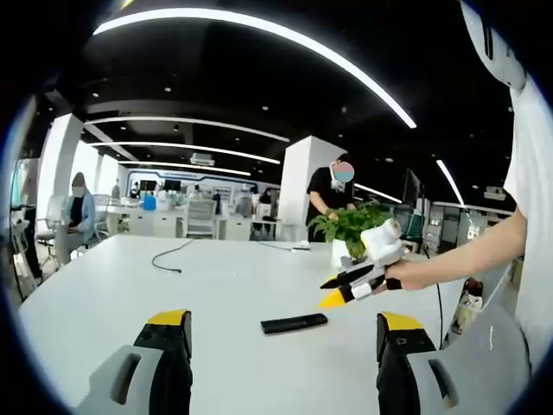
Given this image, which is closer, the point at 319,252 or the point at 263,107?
the point at 319,252

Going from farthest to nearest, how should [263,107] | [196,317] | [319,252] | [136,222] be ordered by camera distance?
1. [263,107]
2. [136,222]
3. [319,252]
4. [196,317]

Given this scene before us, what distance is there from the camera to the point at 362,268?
1.110 feet

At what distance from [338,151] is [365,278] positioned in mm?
3467

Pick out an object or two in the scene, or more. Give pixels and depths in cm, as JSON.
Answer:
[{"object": "slim black rectangular remote control", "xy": [295, 323], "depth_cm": 34.9}, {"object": "white tabletop", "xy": [207, 285], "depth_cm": 48.1}]

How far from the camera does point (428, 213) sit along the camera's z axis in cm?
481.9

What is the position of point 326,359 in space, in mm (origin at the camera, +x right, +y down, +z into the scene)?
(70, 238, 253)

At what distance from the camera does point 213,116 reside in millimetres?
2637

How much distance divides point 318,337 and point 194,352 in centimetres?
23.9

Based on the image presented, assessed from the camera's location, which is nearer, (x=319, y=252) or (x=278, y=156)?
(x=319, y=252)

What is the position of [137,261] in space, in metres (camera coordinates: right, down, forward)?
(-0.563, 0.141, 0.512)

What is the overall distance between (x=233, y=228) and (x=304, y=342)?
2498 millimetres

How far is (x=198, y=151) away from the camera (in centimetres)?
430.2

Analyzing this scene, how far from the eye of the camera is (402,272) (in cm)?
26.6

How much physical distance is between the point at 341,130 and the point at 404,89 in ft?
4.96

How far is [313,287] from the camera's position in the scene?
0.58 meters

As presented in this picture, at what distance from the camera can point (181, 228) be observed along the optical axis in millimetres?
2241

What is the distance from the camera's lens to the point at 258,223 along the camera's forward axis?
9.600 feet
